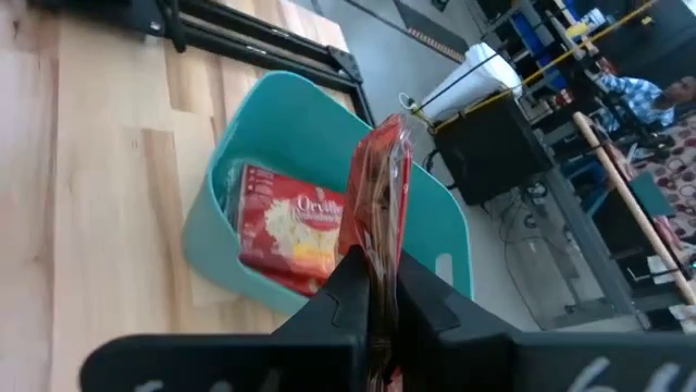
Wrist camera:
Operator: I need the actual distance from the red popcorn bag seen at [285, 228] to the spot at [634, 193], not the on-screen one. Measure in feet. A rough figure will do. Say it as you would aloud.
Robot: eight feet
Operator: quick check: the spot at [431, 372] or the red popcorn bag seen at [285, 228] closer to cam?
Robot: the spot at [431, 372]
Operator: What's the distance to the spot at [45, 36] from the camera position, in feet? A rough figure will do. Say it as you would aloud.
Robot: one foot
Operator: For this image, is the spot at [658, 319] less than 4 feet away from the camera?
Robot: no
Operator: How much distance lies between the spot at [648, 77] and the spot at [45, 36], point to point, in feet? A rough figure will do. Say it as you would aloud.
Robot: ten feet
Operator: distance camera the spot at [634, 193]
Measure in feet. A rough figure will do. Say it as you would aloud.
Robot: seven feet
